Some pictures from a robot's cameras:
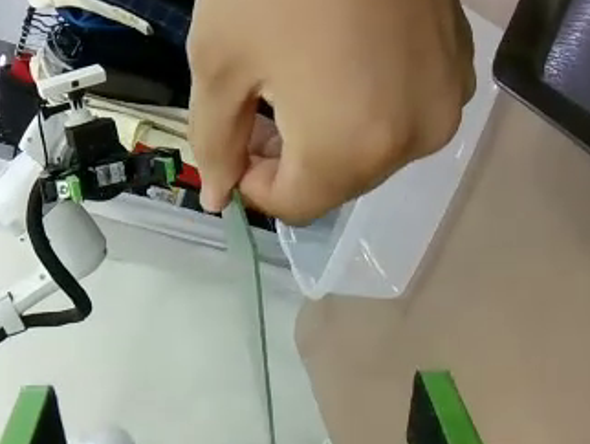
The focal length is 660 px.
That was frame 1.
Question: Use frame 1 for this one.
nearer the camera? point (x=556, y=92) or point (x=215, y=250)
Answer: Point (x=556, y=92).

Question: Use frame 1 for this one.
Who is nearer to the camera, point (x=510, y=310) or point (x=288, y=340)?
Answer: Point (x=510, y=310).

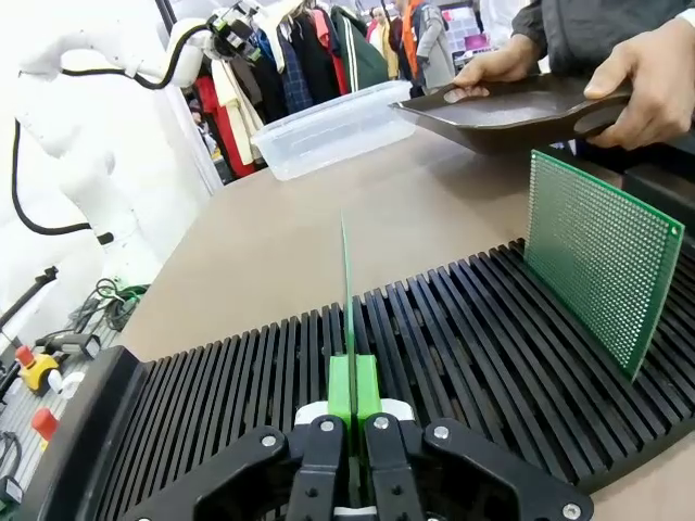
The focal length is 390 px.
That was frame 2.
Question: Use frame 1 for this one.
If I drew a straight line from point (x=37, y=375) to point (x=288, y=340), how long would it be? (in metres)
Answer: Approx. 0.81 meters.

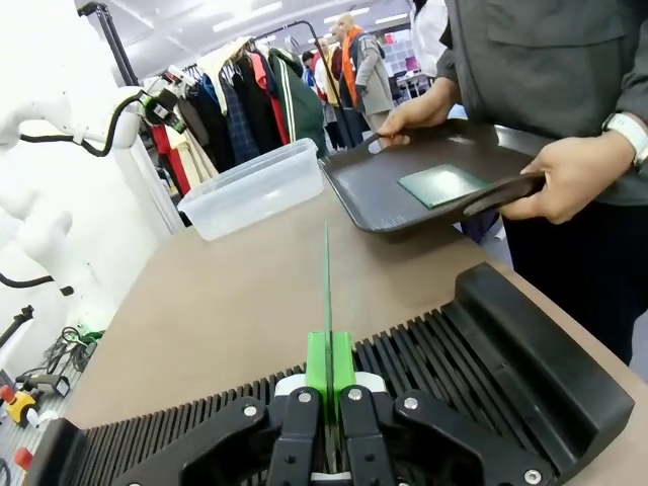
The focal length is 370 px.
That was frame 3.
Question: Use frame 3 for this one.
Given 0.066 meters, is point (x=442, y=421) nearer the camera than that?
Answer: No.

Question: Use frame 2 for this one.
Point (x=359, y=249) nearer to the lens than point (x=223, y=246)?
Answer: Yes.

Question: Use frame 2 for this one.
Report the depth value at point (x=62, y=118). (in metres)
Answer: Approx. 0.67 meters.

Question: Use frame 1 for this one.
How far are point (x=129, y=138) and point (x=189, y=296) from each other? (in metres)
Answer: Approx. 0.50 meters.

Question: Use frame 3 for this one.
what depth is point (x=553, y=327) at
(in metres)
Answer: Approx. 0.20 meters.

